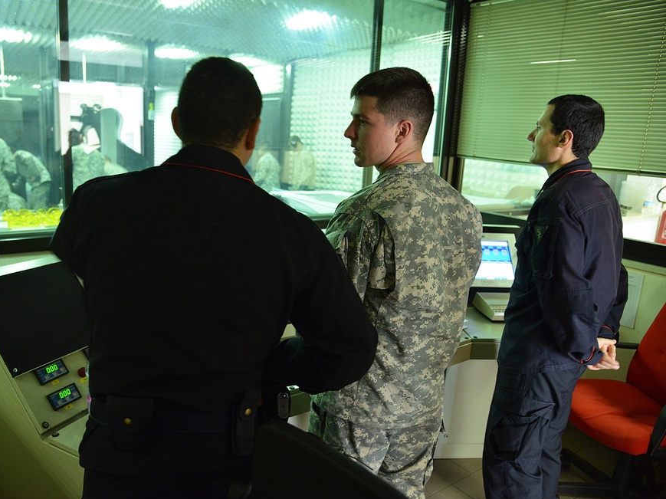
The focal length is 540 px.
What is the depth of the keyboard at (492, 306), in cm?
245.9
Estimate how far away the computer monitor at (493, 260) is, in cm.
256.4
